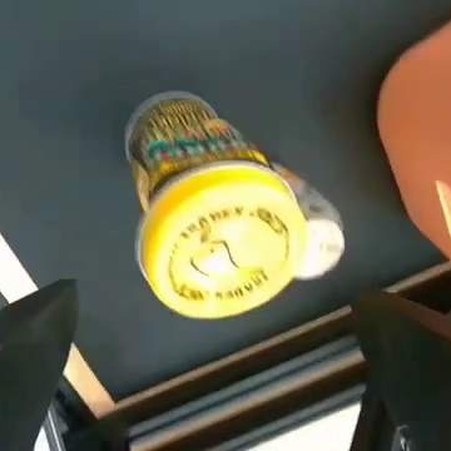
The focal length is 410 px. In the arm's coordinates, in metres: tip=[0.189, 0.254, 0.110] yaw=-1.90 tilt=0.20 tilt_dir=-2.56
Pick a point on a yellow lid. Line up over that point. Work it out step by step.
Yellow lid: pixel (218, 244)
Going straight down, the gripper lands at: (210, 272)
Gap right in the picture ~ 0.002 m
Gap up in the picture ~ 0.009 m
Picture right, in the arm's axes = (cos(yaw), sin(yaw)) = (cos(-1.90), sin(-1.90)) = (-0.323, -0.946)
Picture up, in the arm's axes = (-sin(yaw), cos(yaw)) = (0.946, -0.323)
Move = gap right * picture right + gap up * picture up = 0.002 * (-0.323, -0.946) + 0.009 * (0.946, -0.323) = (0.008, -0.005) m
Goal = tip + move = (0.189, 0.254) + (0.008, -0.005) = (0.197, 0.249) m
Length of the move = sqrt(0.008**2 + (-0.005)**2) = 0.009 m
Lined up before moving (within 0.02 m)? 0.009 < 0.02, so yes
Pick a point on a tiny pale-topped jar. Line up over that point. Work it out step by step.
Tiny pale-topped jar: pixel (320, 244)
Going straight down, the gripper lands at: (210, 272)
Gap right in the picture ~ 0.061 m
Gap up in the picture ~ -0.023 m (measured in the arm's xy plane; from this camera angle, the point appears above the landing spot)
Picture right, in the arm's axes = (cos(yaw), sin(yaw)) = (cos(-1.90), sin(-1.90)) = (-0.323, -0.946)
Picture up, in the arm's axes = (-sin(yaw), cos(yaw)) = (0.946, -0.323)
Move = gap right * picture right + gap up * picture up = 0.061 * (-0.323, -0.946) + (-0.023) * (0.946, -0.323) = (-0.041, -0.050) m
Goal = tip + move = (0.189, 0.254) + (-0.041, -0.050) = (0.148, 0.204) m
Length of the move = sqrt((-0.041)**2 + (-0.050)**2) = 0.065 m
Lined up before moving (within 0.02 m)? 0.065 >= 0.02, so no
